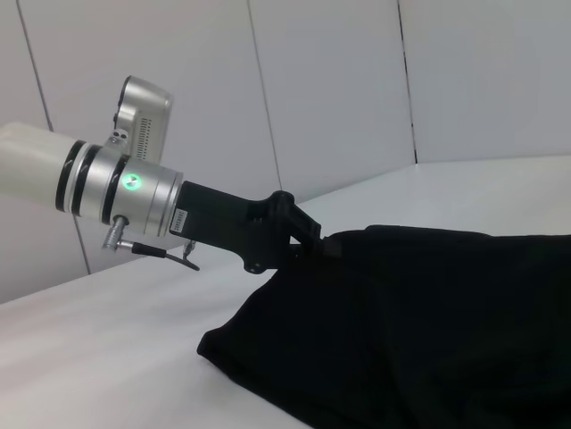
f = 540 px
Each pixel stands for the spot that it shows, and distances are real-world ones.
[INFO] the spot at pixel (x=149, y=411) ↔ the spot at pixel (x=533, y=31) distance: 0.981 metres
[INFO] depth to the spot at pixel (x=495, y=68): 1.097 metres
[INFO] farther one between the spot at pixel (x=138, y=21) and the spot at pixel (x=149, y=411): The spot at pixel (x=138, y=21)
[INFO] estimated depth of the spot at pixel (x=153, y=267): 0.760 metres
